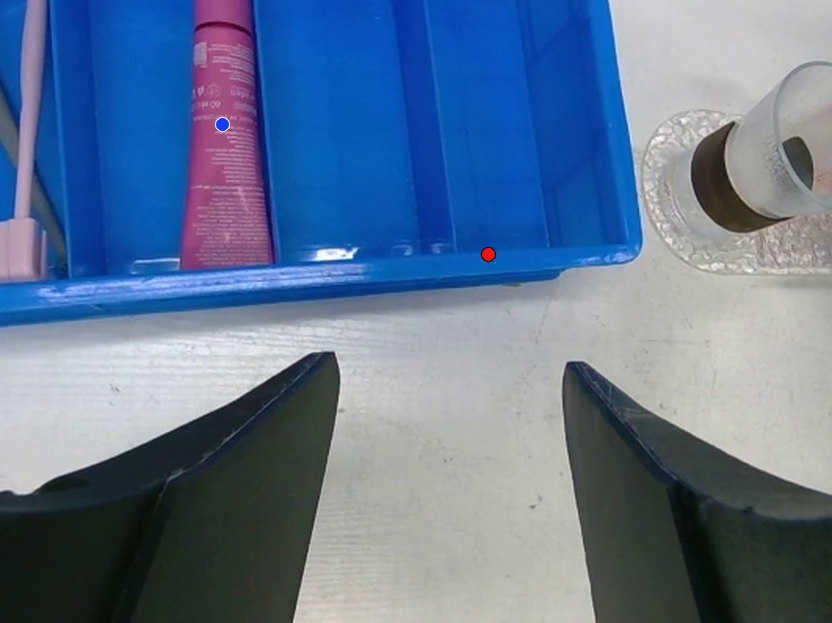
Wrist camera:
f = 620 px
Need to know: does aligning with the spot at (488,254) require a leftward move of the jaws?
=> Nope.
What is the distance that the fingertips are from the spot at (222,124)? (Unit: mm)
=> 217
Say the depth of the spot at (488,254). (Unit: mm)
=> 280
